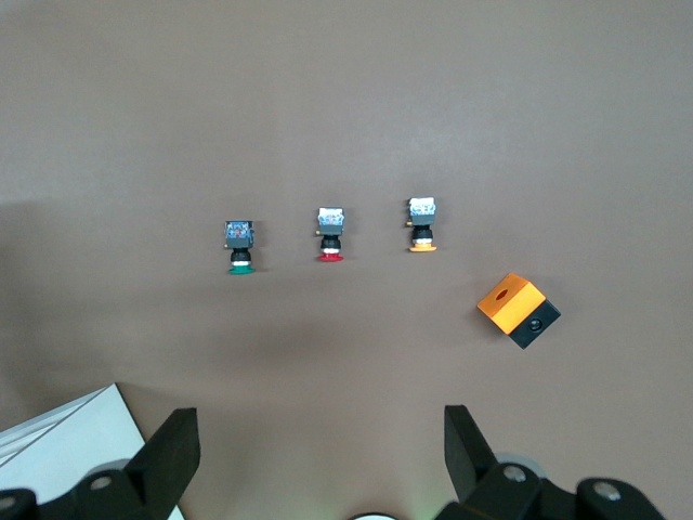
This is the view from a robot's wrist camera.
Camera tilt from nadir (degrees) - 9 degrees
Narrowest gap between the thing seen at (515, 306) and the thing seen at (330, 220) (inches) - 8 in
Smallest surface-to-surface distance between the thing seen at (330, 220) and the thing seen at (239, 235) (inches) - 4 in
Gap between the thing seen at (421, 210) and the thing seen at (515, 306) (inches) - 4 in
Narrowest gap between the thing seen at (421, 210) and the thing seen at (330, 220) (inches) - 4 in
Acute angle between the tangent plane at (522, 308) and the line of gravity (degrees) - 86 degrees
